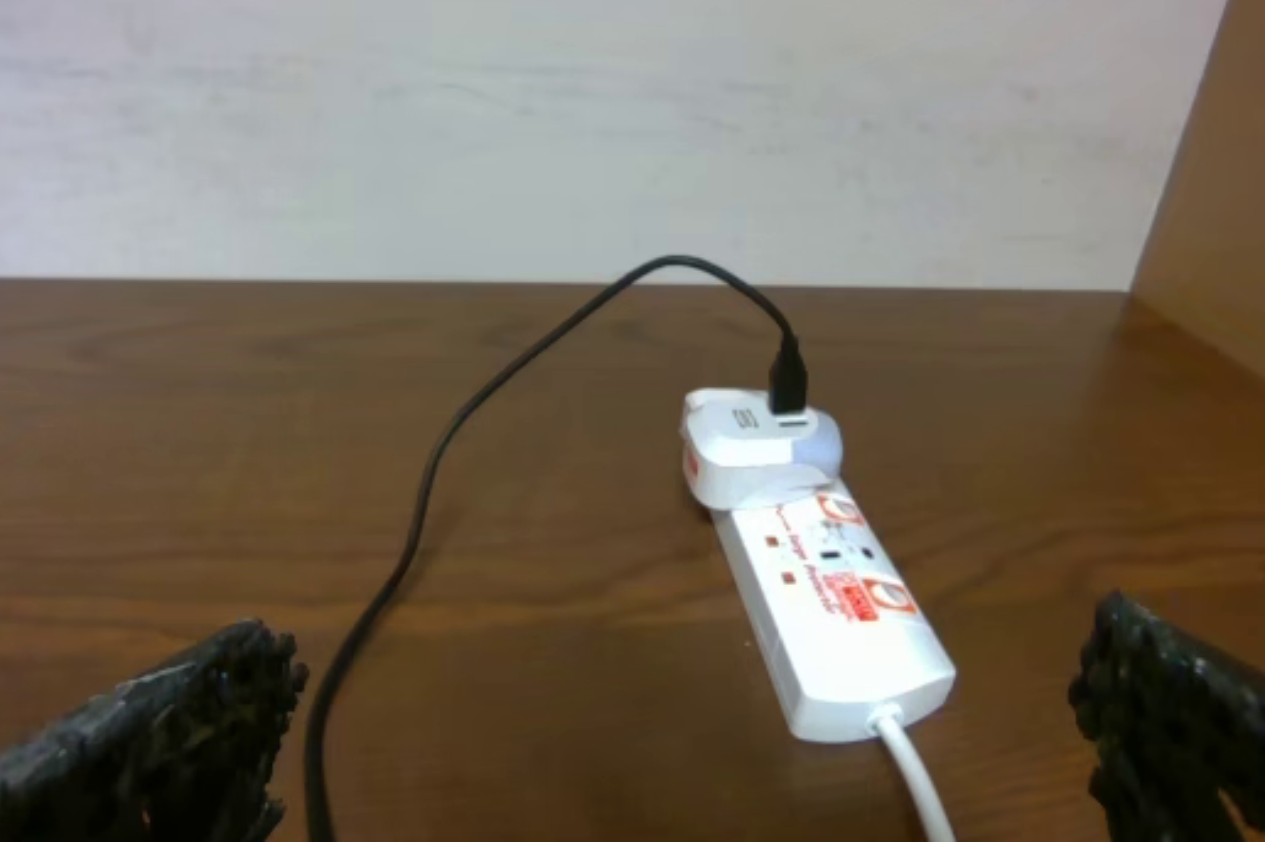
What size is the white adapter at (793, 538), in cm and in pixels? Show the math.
Real size ~ 15.4 cm
Edge pixels: (722, 392), (882, 718)
Size in the image = sqrt((882 - 722)**2 + (718 - 392)**2) = 363 px
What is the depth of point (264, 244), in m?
0.564
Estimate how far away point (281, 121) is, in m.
0.525
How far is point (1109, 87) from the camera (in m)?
0.604
